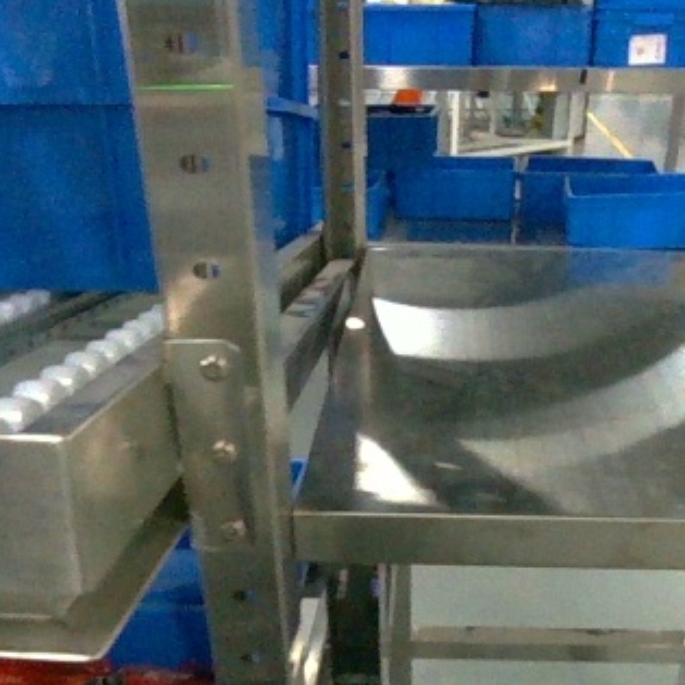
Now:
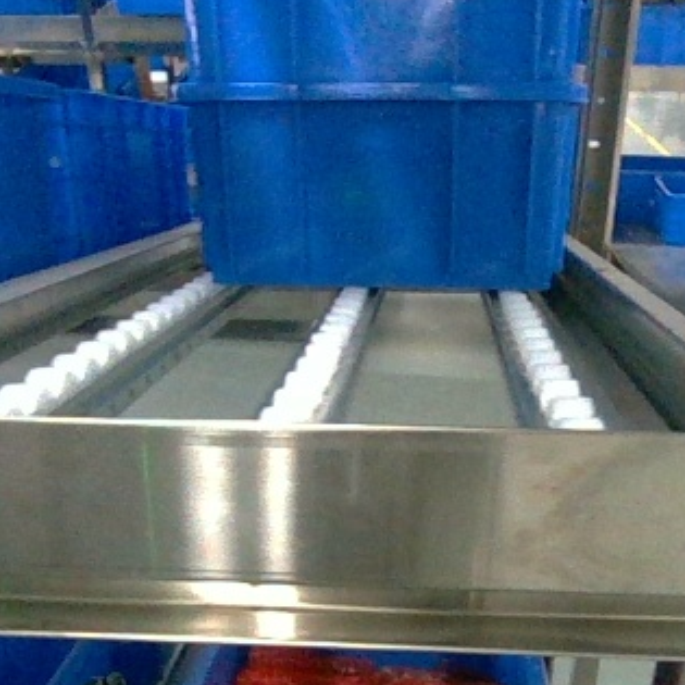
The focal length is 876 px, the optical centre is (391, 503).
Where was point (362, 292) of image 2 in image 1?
[45, 295]
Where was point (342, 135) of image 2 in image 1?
[1, 140]
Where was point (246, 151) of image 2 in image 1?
out of view
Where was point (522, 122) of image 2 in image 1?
hidden
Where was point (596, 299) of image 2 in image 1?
hidden
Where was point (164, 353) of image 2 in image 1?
out of view
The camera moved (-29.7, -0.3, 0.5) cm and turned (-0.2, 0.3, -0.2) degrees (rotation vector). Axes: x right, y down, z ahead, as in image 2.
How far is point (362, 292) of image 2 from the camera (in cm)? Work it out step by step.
In image 1: (45, 295)
Lens distortion: small
With the camera's turn undone = (45, 295) rotated by (0.2, -0.3, 0.2) degrees = (40, 290)
Shift in x = 40 - 362 = -322 px
Pixels from centre = 40 - 391 = -351 px
Depth = (focal length * move right - pixels from centre * move ahead) / shift = (876 * (-29.7) - (-351) * 0.5) / (-322) = (-26017.2 - (-175.5)) / (-322) = -25841.7 / (-322) = 80.3 cm
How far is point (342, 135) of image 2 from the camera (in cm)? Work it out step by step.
In image 1: (1, 140)
Lens distortion: small
With the camera's turn undone = (1, 140) rotated by (0.2, -0.3, 0.2) degrees = (-4, 134)
Shift in x = -4 - 342 = -346 px
Pixels from centre = -4 - 391 = -395 px
Depth = (focal length * move right - pixels from centre * move ahead) / shift = (876 * (-29.7) - (-395) * 0.5) / (-346) = (-26017.2 - (-197.5)) / (-346) = -25819.7 / (-346) = 74.6 cm
